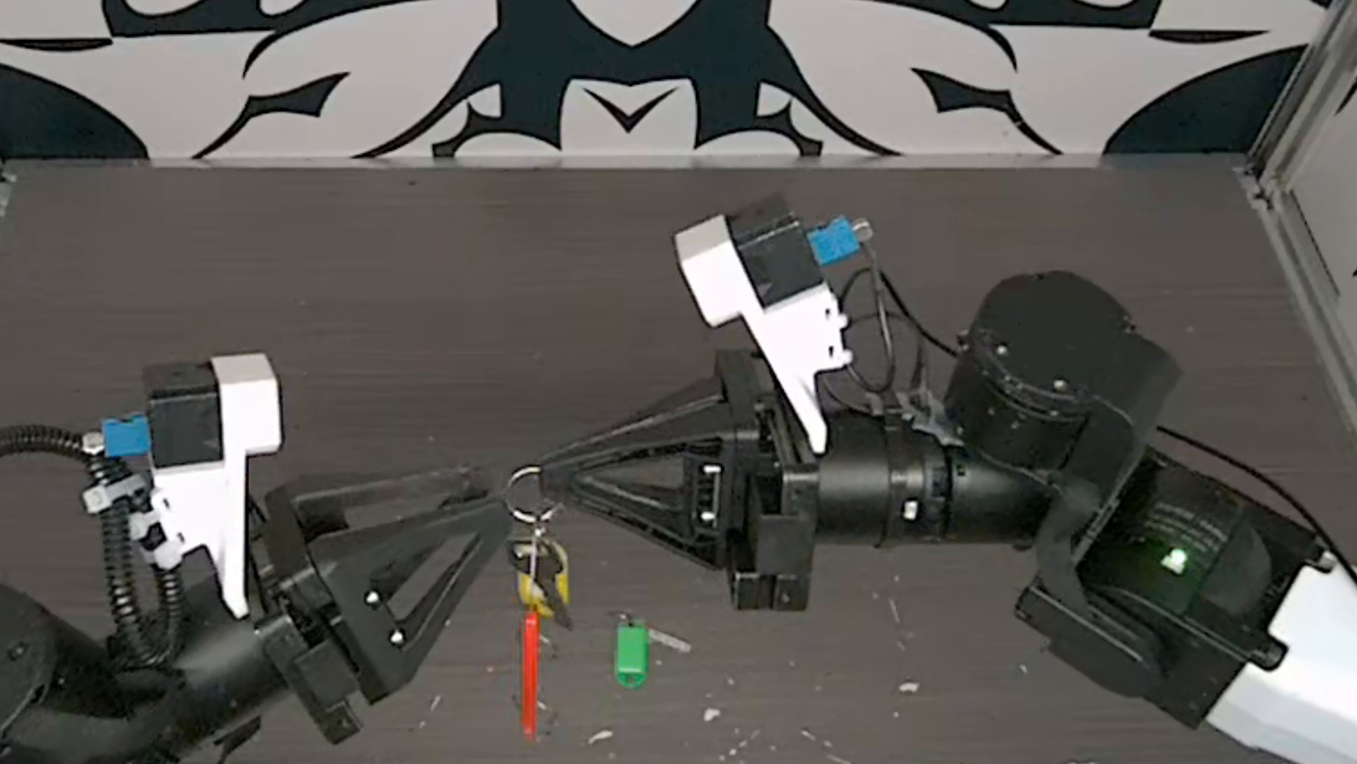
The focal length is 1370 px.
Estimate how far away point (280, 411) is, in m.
0.508
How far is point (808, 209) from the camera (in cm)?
126.7
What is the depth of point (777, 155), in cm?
127.9
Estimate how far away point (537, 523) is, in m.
0.548
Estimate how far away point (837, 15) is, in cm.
116.4
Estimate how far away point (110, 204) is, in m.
1.231
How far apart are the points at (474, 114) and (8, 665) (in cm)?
84.8
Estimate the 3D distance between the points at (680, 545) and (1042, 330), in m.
0.162
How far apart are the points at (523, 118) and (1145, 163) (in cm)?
57.0
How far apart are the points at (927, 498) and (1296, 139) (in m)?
0.901
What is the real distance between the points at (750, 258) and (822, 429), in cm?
7.2
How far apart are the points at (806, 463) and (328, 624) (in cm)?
18.5
